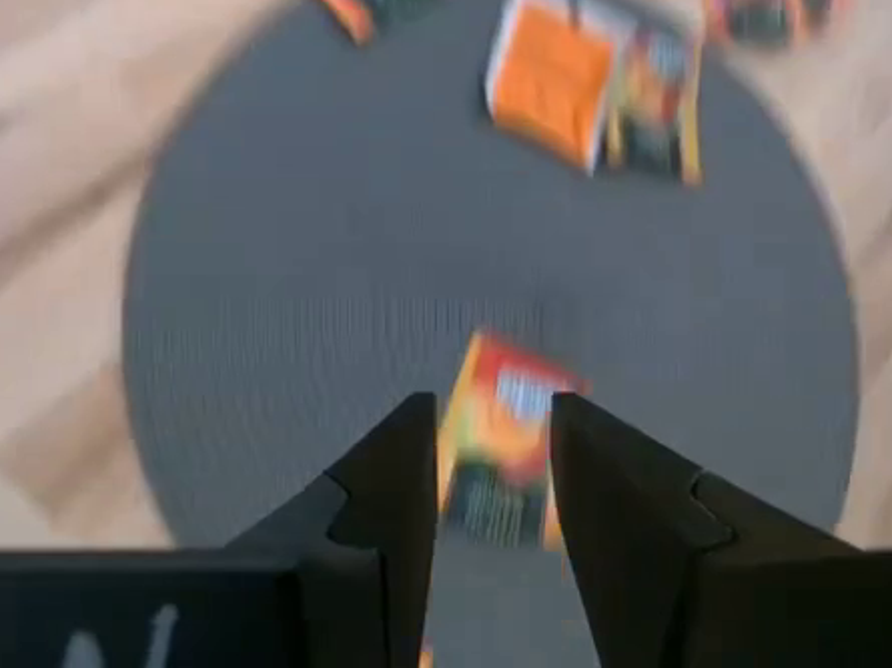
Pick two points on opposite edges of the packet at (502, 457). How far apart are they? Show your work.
Physical span ≈ 8.4 cm
Opposite edges: (493, 542), (516, 345)
Apparent span = √((516 - 493)² + (542 - 345)²) = 198 px
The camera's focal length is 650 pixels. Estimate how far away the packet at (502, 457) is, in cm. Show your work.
Depth = focal length · physical span / apparent span = 650 · 8.4 / 198 = 27.6 cm
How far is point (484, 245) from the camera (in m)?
0.293
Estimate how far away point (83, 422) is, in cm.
23.1
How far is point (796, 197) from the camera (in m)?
0.367
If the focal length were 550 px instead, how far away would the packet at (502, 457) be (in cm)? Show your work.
Depth = focal length · physical span / apparent span = 550 · 8.4 / 198 = 23.3 cm
